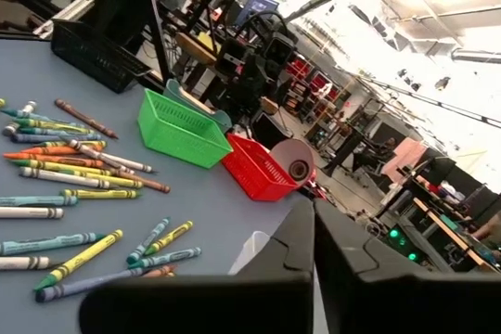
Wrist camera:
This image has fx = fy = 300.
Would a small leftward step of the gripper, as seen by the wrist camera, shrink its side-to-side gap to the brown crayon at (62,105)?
yes
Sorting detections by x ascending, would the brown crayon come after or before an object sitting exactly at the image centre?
before
